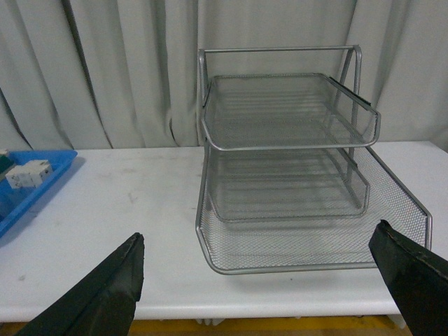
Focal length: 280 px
Prompt: Where along the depth axis is the rack @ (210, 259), counting from the camera (cm)?
Response: 27.8 cm

Prompt: Where along the depth axis is the surface at (207, 50), counting from the camera (cm)?
Response: 59.0 cm

Prompt: Where along the depth axis is the surface at (391, 256), counting from the camera (cm)?
Response: 8.7 cm

